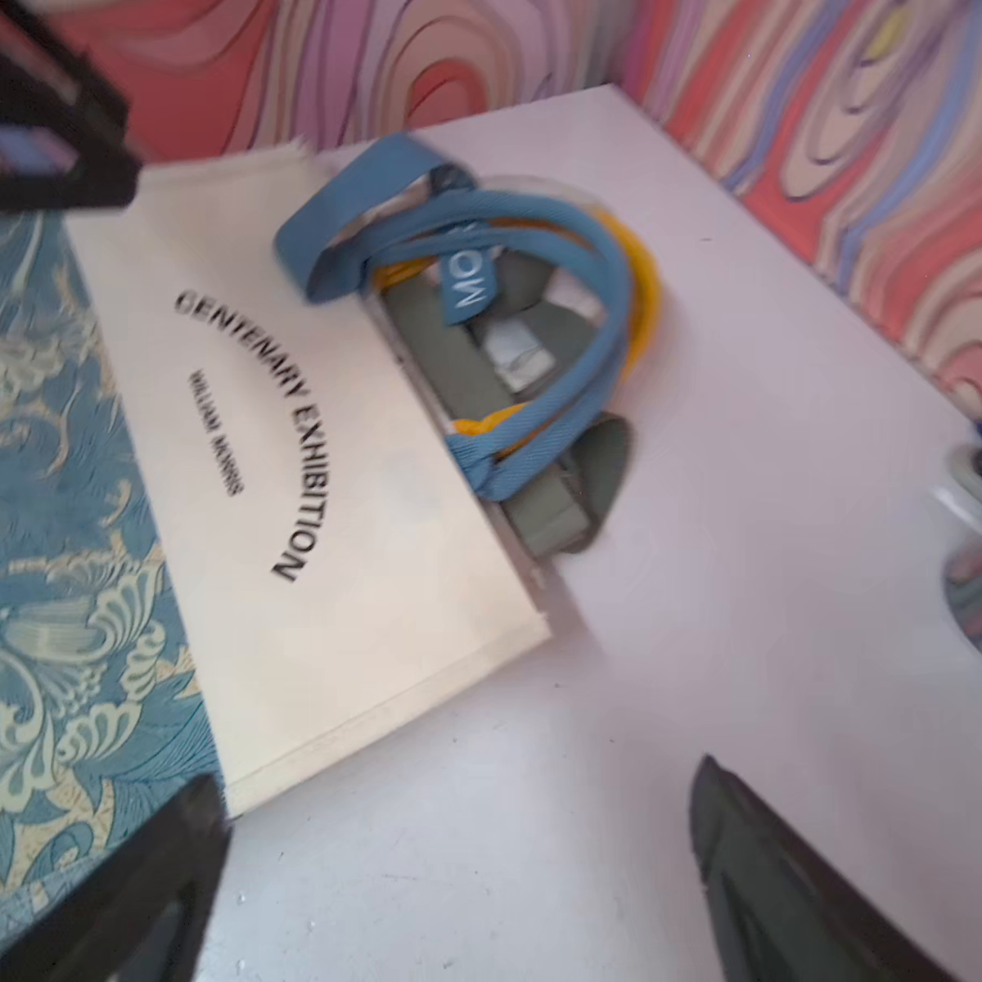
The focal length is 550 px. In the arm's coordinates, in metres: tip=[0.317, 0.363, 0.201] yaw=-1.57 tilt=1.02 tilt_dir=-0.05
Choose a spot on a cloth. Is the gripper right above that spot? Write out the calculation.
Cloth: at (44, 713)
Spot straight below the gripper: (431, 838)
Offset right in the image ≈ -0.156 m
Offset up in the image ≈ 0.036 m
Image right, in the arm's axes = (cos(yaw), sin(yaw)) = (cos(-1.57), sin(-1.57)) = (0.001, -1.000)
Image up, in the arm's axes = (-sin(yaw), cos(yaw)) = (1.000, 0.001)
Move = offset right × image right + offset up × image up = -0.156 × (0.001, -1.000) + 0.036 × (1.000, 0.001) = (0.036, 0.156) m
New position = tip + move = (0.317, 0.363) + (0.036, 0.156) = (0.353, 0.519) m
Distance to move = √(0.036² + 0.156²) = 0.160 m
Lined up (within 0.02 m)? 0.160 ≥ 0.02, so no
